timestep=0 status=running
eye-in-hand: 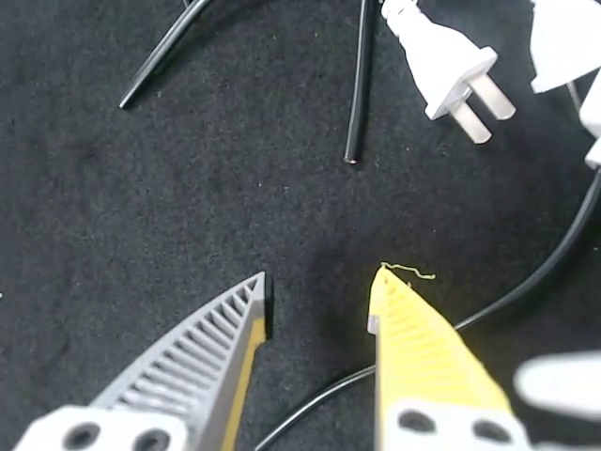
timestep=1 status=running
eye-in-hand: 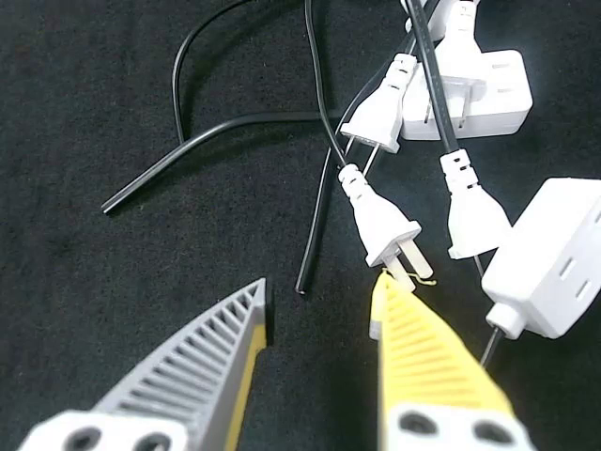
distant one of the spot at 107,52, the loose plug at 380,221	spot at 107,52
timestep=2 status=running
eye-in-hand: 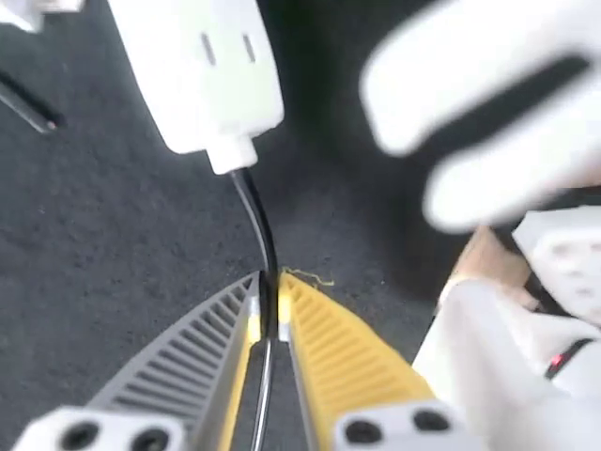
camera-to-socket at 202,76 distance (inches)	3.7
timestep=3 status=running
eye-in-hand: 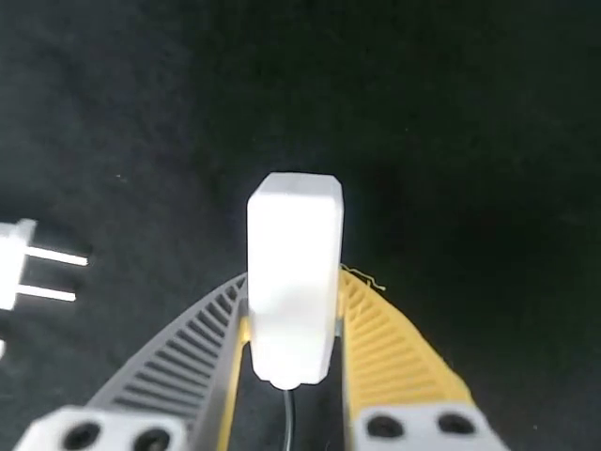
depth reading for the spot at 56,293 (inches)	5.2
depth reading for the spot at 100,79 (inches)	4.3
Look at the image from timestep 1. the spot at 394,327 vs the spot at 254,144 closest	spot at 394,327
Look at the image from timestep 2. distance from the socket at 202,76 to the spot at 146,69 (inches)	0.5
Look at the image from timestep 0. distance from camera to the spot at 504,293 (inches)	5.0
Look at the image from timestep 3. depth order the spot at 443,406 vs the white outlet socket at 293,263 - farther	white outlet socket at 293,263
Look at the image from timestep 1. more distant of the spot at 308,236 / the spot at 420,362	spot at 308,236
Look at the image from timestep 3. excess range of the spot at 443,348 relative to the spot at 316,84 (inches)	1.1
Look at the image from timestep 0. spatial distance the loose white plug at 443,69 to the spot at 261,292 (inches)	3.2
